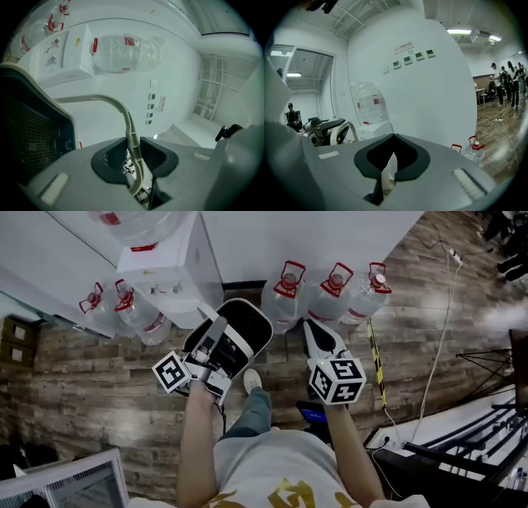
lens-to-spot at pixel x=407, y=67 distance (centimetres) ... 59.1
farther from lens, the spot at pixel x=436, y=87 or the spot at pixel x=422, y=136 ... spot at pixel x=422, y=136
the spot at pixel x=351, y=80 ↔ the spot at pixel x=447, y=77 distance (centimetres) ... 138.0
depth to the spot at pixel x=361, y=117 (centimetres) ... 57.8
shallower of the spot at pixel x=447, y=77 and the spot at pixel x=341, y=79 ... spot at pixel x=447, y=77
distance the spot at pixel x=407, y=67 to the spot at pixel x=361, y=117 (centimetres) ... 69.9
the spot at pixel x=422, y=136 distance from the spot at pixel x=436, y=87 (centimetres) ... 52.5
